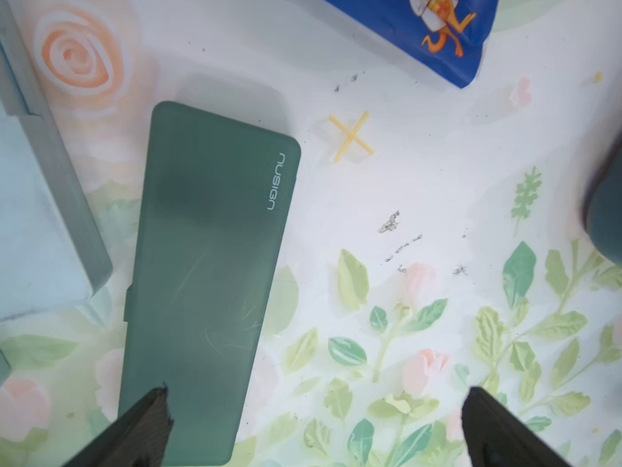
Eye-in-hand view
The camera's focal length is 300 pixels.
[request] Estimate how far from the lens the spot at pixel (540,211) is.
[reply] 21.4 centimetres
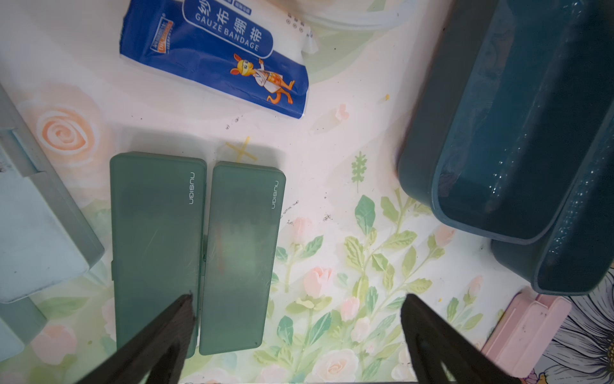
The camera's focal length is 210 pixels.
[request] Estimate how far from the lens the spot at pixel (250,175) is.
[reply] 19.8 centimetres
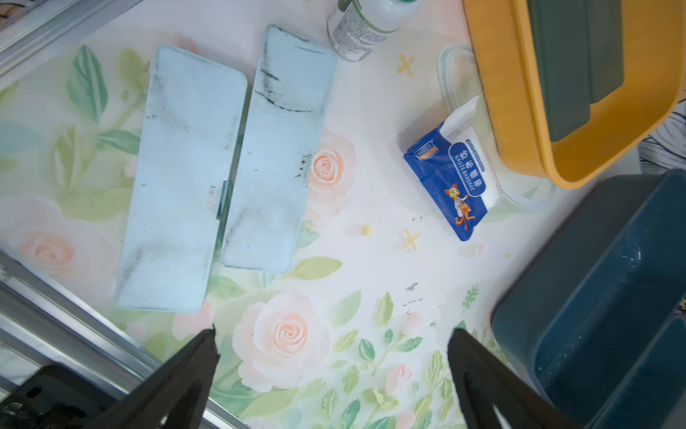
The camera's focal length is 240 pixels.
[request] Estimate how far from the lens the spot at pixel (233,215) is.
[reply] 20.6 centimetres
